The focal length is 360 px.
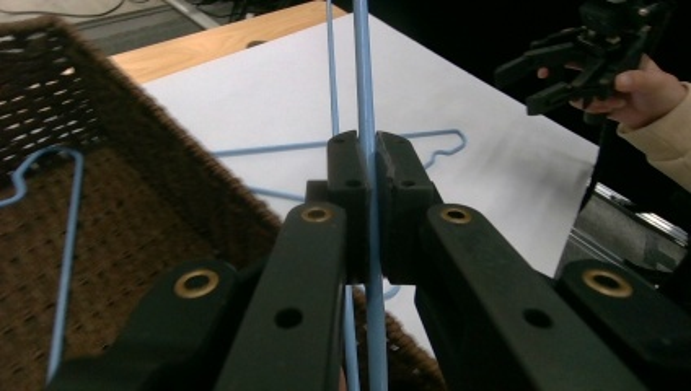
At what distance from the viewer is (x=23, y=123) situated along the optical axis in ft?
0.96

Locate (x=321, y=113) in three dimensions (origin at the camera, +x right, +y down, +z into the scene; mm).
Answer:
(-31, -108, 465)

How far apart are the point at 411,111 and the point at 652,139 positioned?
0.29 metres

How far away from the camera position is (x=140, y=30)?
1615 millimetres

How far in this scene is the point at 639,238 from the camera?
4.696ft

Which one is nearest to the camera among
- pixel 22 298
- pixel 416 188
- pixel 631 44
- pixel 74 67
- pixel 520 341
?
pixel 520 341

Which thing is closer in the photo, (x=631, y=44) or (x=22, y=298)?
(x=22, y=298)

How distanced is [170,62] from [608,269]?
554mm

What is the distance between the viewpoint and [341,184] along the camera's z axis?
0.09 m

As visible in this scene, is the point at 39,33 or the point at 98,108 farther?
the point at 98,108

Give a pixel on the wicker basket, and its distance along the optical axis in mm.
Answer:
(105,188), 319 mm

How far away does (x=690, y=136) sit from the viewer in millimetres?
389

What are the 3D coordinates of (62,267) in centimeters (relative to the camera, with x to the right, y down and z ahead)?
(-21.7, 5.5, 26.9)

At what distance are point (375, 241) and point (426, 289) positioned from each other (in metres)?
0.02

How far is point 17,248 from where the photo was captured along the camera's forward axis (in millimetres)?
270

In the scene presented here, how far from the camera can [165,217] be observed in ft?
1.03

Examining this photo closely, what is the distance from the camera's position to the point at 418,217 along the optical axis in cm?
8.8

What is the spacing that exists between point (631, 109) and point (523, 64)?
13.2 centimetres
